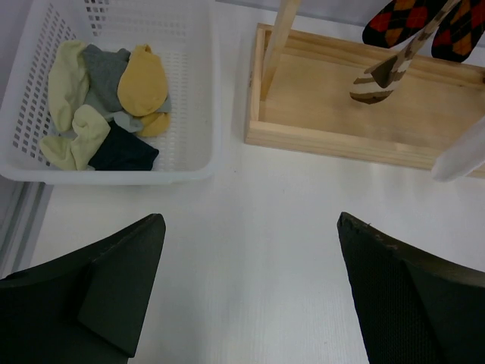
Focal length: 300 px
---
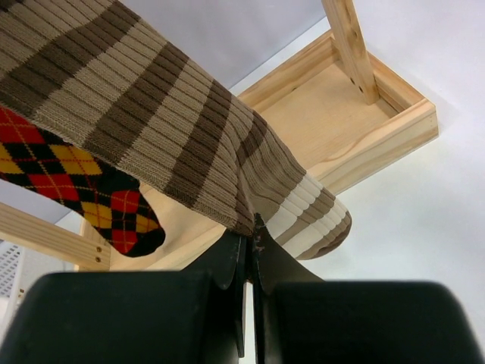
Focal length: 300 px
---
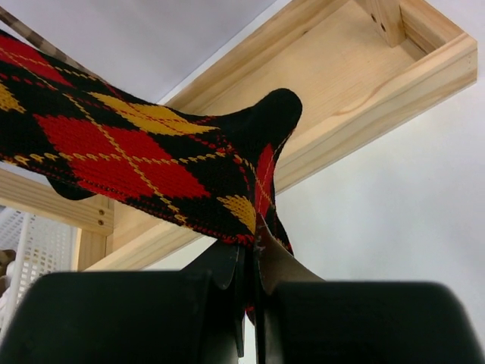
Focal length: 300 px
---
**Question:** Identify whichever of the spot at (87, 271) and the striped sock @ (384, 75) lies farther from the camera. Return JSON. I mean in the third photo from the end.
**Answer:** {"answer": "striped sock @ (384, 75)"}

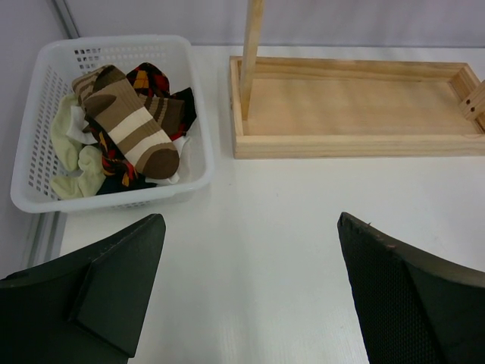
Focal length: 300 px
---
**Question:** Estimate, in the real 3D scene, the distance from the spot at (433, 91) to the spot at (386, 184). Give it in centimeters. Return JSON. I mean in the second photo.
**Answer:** {"answer_cm": 14.0}

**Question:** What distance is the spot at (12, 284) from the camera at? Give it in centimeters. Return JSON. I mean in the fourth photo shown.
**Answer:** {"answer_cm": 6.3}

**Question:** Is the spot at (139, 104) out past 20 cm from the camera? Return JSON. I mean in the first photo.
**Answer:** {"answer": true}

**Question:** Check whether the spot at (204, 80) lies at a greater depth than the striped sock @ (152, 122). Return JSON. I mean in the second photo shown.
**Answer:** {"answer": true}

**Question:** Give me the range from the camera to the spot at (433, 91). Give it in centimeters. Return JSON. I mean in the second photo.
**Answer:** {"answer_cm": 36.6}

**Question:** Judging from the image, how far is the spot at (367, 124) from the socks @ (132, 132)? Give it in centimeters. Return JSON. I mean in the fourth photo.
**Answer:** {"answer_cm": 47.0}

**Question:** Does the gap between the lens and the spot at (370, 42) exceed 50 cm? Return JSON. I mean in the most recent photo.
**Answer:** {"answer": true}

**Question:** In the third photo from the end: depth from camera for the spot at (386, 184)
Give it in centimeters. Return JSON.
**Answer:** {"answer_cm": 33.7}

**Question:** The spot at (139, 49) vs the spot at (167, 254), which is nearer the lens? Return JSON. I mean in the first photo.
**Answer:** {"answer": "spot at (167, 254)"}

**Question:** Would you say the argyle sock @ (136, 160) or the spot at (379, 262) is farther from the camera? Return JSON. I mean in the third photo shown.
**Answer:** {"answer": "spot at (379, 262)"}

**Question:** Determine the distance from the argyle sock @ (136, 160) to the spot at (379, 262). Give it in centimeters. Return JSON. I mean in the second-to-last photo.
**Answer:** {"answer_cm": 23.9}

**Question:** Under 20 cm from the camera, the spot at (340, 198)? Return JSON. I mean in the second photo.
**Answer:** {"answer": false}

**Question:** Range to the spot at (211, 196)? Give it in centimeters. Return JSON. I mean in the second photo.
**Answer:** {"answer_cm": 10.7}

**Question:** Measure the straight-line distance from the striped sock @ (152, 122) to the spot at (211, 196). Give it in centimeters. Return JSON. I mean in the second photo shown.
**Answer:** {"answer_cm": 3.3}

